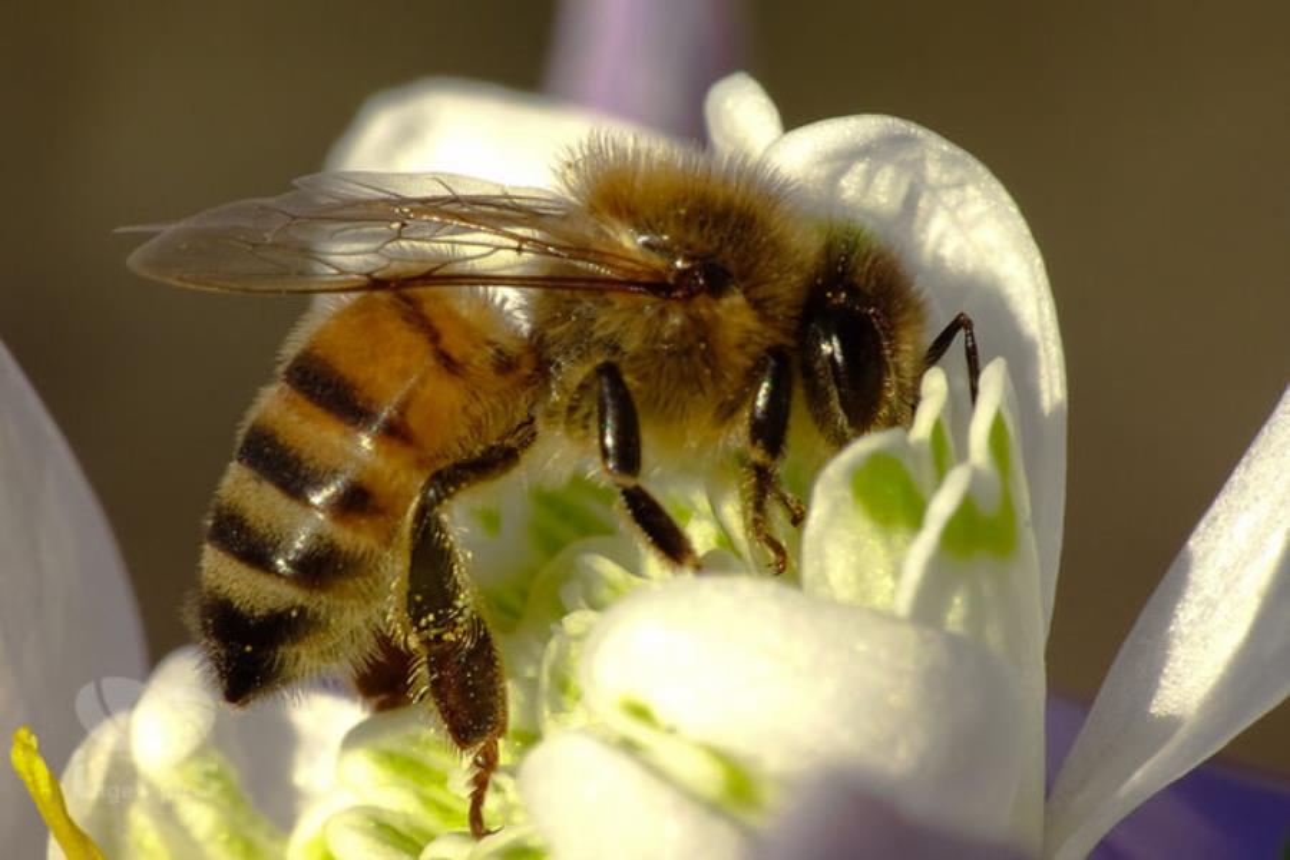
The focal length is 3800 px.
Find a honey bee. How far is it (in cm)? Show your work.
Position in the image: (485, 383)
Edges: (209, 526), (869, 240)
Apparent size = sqrt((869 - 209)^2 + (526 - 240)^2) = 719 px
True size: about 1.2 cm
Depth = focal length * true size / apparent size = 3800 * 1.2 / 719 = 6.3 cm
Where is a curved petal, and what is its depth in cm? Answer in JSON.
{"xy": [952, 271], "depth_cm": 6.9}
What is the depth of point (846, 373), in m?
0.07
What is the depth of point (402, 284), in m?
0.07
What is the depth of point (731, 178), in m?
0.07
